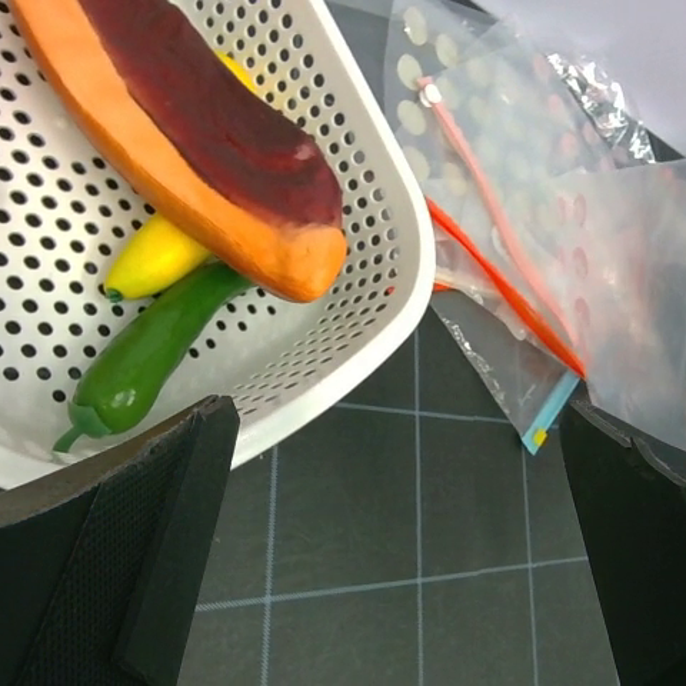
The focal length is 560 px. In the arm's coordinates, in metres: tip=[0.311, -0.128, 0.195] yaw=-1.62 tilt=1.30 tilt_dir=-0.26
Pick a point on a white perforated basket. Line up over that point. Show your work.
White perforated basket: at (32, 317)
Spot straight below the gripper: (252, 456)
Gap right in the image ≈ -0.076 m
Gap up in the image ≈ 0.063 m
Image right, in the arm's axes = (cos(yaw), sin(yaw)) = (cos(-1.62), sin(-1.62)) = (-0.049, -0.999)
Image up, in the arm's axes = (-sin(yaw), cos(yaw)) = (0.999, -0.049)
Move = gap right * image right + gap up * image up = -0.076 * (-0.049, -0.999) + 0.063 * (0.999, -0.049) = (0.067, 0.073) m
Target = tip + move = (0.311, -0.128) + (0.067, 0.073) = (0.378, -0.055) m
Distance to move = sqrt(0.067^2 + 0.073^2) = 0.099 m
Lined up already (within 0.02 m)? 0.099 >= 0.02, so no
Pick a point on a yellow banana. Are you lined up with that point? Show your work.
Yellow banana: at (159, 256)
Spot straight below the gripper: (252, 456)
Gap right in the image ≈ -0.035 m
Gap up in the image ≈ 0.095 m
Image right, in the arm's axes = (cos(yaw), sin(yaw)) = (cos(-1.62), sin(-1.62)) = (-0.049, -0.999)
Image up, in the arm's axes = (-sin(yaw), cos(yaw)) = (0.999, -0.049)
Move = gap right * image right + gap up * image up = -0.035 * (-0.049, -0.999) + 0.095 * (0.999, -0.049) = (0.097, 0.030) m
Target = tip + move = (0.311, -0.128) + (0.097, 0.030) = (0.408, -0.098) m
Distance to move = sqrt(0.097^2 + 0.030^2) = 0.102 m
Lined up (within 0.02 m)? 0.102 >= 0.02, so no
